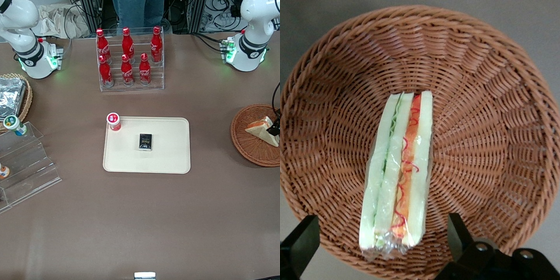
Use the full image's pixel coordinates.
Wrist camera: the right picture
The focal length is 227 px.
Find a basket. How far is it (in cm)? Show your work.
Pixel: (498, 129)
Edge pixels: (280, 185), (552, 96)
Size in pixels = sqrt((552 - 280)^2 + (185 - 96)^2) = 286 px
Physical size ≈ 28.9 cm
Depth = focal length * physical size / size in pixels = 227 * 28.9 / 286 = 22.9 cm
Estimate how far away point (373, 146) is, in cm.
21.5
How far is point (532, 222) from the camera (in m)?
0.231
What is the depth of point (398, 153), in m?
0.201
